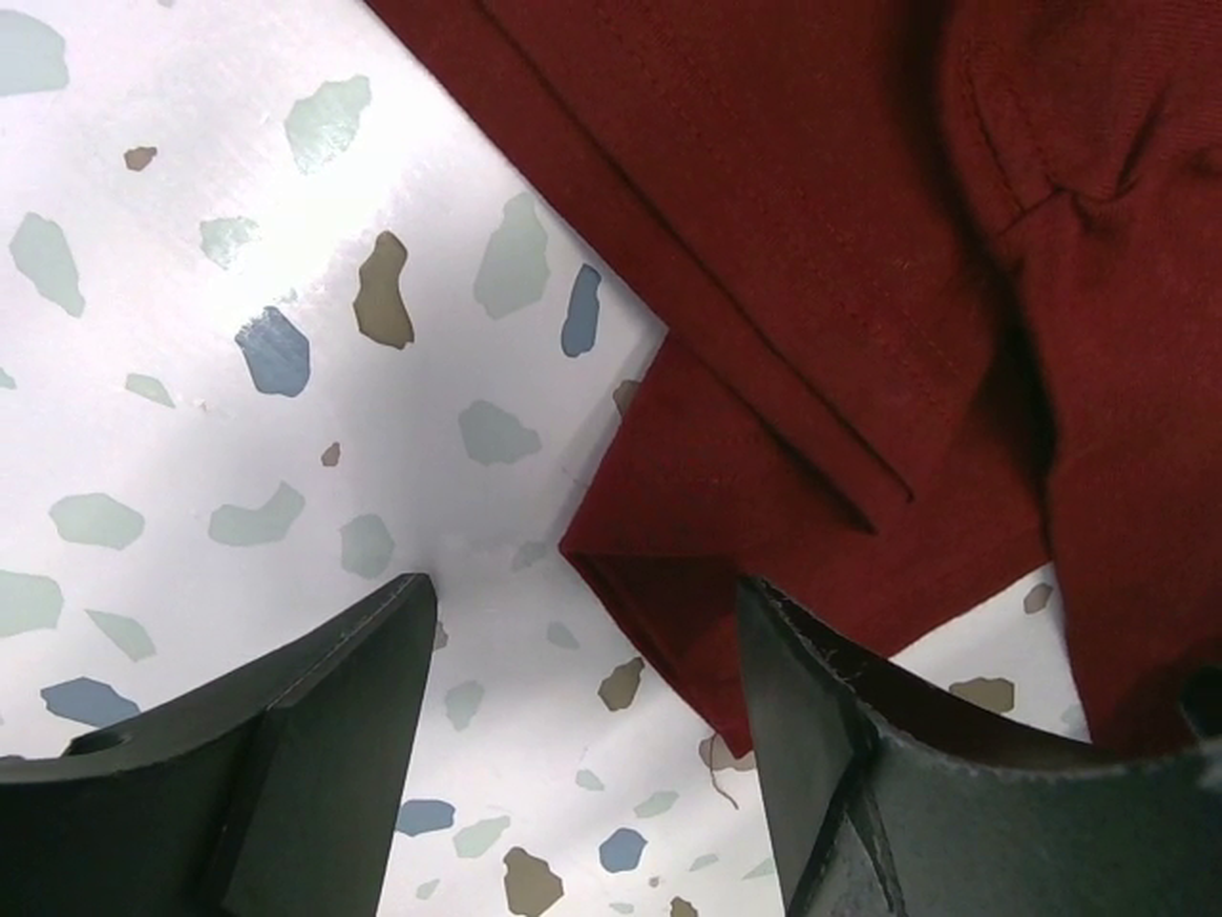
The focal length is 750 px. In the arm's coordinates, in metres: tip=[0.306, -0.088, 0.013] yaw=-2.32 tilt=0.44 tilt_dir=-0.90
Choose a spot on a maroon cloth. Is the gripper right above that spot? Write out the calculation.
Maroon cloth: pixel (802, 285)
Spot straight below the gripper: (581, 579)
Gap right in the image ≈ 0.037 m
Gap up in the image ≈ 0.060 m
Image right, in the arm's axes = (cos(yaw), sin(yaw)) = (cos(-2.32), sin(-2.32)) = (-0.681, -0.732)
Image up, in the arm's axes = (-sin(yaw), cos(yaw)) = (0.732, -0.681)
Move = gap right · image right + gap up · image up = 0.037 · (-0.681, -0.732) + 0.060 · (0.732, -0.681) = (0.019, -0.068) m
Target = tip + move = (0.306, -0.088) + (0.019, -0.068) = (0.325, -0.156) m
Length of the move = √(0.019² + (-0.068)²) = 0.071 m
Lined up (within 0.02 m)? 0.071 ≥ 0.02, so no
